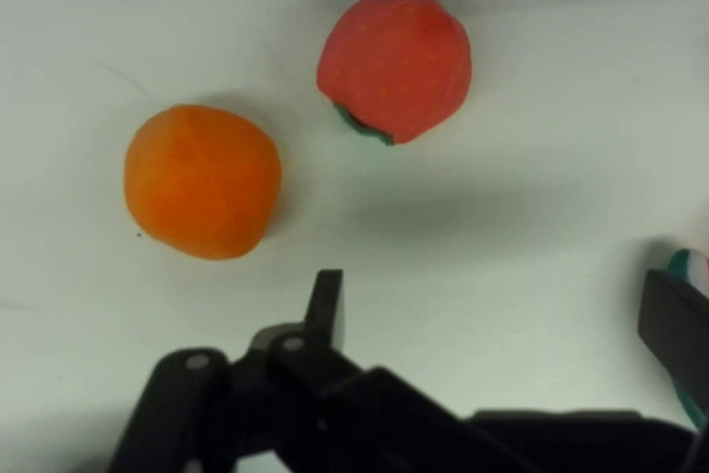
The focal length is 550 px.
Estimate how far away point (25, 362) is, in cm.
23.4
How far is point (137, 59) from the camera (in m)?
0.226
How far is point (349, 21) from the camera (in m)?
0.189
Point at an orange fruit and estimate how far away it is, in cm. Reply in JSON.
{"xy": [203, 181], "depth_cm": 18.8}
